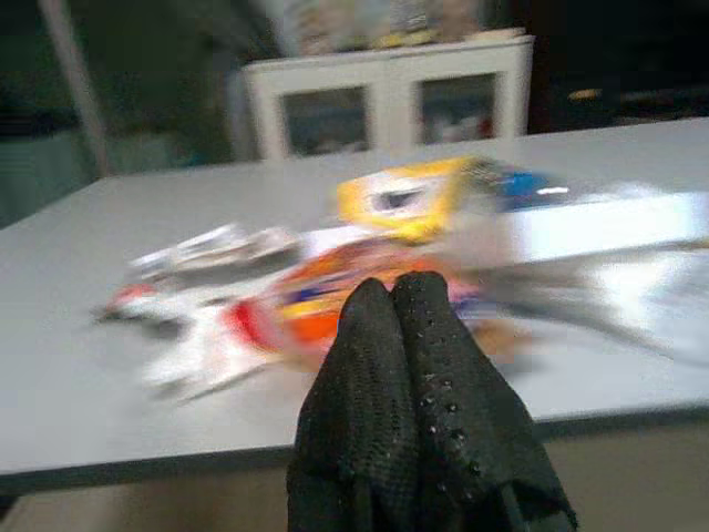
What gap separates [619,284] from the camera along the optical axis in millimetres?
276

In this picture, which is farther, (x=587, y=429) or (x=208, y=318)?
(x=208, y=318)

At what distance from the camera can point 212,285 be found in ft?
1.202

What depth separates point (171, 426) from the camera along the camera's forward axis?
0.245 meters

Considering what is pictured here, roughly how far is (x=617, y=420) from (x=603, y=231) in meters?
0.117

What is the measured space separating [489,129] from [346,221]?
3.297ft

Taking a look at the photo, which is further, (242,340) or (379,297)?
(242,340)

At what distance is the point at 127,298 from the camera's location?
38.1 centimetres

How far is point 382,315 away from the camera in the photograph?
0.255 ft

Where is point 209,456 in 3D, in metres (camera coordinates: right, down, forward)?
(-0.074, 0.098, 0.226)

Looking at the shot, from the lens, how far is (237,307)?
31.0cm

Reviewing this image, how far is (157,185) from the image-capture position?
790 mm

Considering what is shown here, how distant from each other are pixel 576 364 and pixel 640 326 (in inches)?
1.73

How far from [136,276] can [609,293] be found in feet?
1.283

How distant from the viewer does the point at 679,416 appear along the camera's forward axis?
225 mm

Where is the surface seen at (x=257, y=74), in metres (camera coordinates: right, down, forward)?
(-0.253, -0.484, 1.153)

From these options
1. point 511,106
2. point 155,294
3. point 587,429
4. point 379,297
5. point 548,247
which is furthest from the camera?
point 511,106

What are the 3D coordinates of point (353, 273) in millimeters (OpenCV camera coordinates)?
(-1, 6, 285)

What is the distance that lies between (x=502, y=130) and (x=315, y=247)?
1.058 meters

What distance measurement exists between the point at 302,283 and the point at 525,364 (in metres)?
0.143

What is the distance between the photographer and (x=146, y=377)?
0.921ft

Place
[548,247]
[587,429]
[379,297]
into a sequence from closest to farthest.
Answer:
[379,297], [587,429], [548,247]

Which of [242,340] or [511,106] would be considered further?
[511,106]
